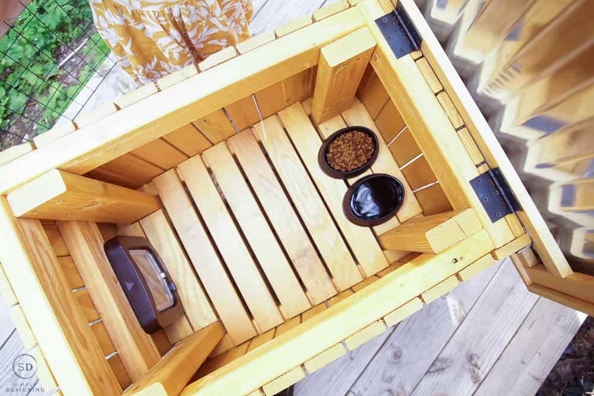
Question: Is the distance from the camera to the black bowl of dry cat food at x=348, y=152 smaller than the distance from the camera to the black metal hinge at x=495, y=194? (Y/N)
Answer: N.

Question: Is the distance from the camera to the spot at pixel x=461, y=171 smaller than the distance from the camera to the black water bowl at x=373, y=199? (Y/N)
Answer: Y.

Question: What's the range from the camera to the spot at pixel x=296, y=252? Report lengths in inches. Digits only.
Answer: 37.2

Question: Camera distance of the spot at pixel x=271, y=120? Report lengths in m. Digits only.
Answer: 0.970

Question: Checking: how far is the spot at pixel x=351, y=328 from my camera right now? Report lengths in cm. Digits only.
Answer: 66.9

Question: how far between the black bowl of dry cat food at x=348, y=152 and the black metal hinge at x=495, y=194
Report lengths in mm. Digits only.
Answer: 349

